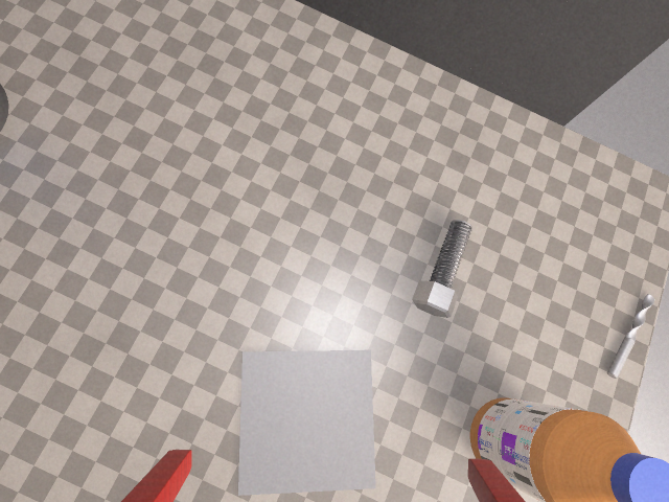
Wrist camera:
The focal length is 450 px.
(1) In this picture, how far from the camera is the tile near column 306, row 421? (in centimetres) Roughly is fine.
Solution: I'd estimate 36 centimetres.
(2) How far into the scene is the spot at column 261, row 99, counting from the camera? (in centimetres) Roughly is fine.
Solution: Maybe 42 centimetres.
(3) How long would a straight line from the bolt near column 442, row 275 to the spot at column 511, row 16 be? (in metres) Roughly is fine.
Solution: About 0.57 metres.
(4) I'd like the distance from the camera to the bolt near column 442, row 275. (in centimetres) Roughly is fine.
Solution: 38 centimetres from the camera.
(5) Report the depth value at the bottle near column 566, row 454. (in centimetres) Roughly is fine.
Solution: Approximately 26 centimetres.
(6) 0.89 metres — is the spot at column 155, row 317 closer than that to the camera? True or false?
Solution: True
